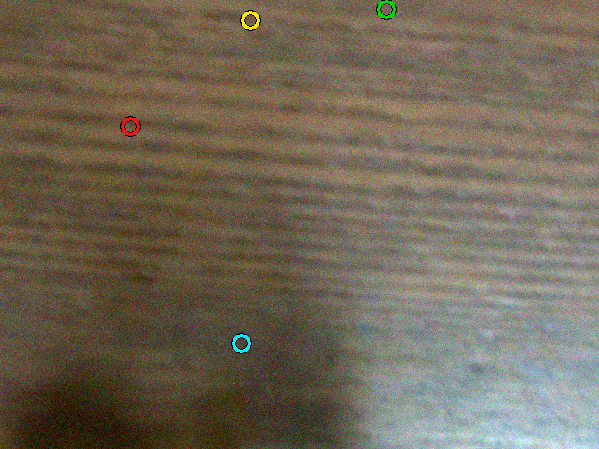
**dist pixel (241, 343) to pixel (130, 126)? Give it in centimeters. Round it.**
About 3cm

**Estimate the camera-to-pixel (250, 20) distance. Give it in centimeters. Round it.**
About 10cm

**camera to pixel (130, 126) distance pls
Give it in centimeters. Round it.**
About 10cm

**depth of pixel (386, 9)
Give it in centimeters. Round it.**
About 10cm

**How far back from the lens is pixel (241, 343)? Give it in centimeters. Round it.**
About 11cm

